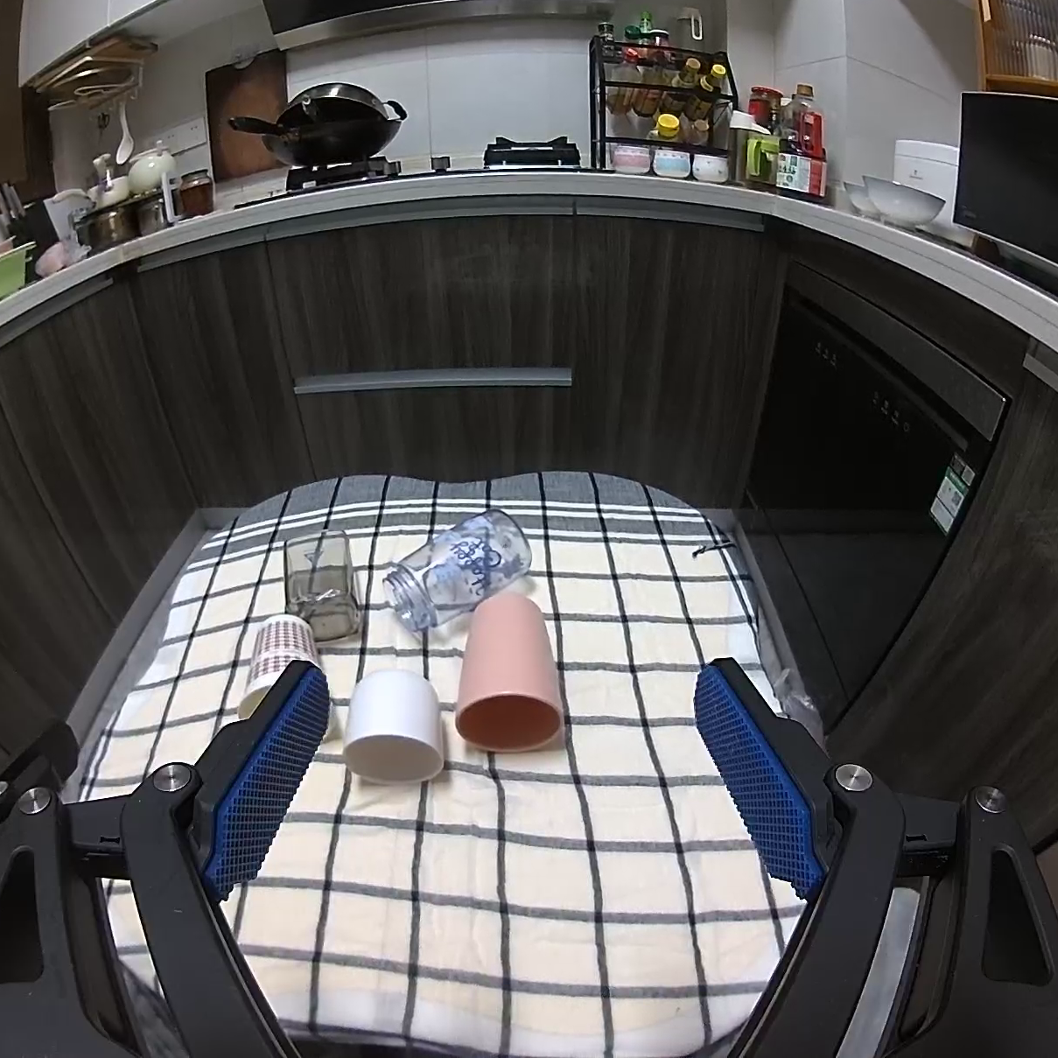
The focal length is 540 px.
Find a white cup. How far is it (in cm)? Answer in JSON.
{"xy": [395, 725], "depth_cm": 32.4}
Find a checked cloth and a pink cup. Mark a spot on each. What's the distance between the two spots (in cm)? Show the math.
Checked cloth: pixel (504, 900), depth ~ 28.2 cm
Pink cup: pixel (510, 676), depth ~ 34.9 cm
Difference across the image ~ 13.9 cm
Depth difference = 34.9 - 28.2 = 6.7 cm
Total distance = sqrt(difference across the image**2 + depth difference**2) = sqrt(13.9**2 + 6.7**2) = 15.4 cm
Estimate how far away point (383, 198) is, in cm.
82.7
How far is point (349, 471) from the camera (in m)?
1.228
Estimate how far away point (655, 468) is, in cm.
118.4
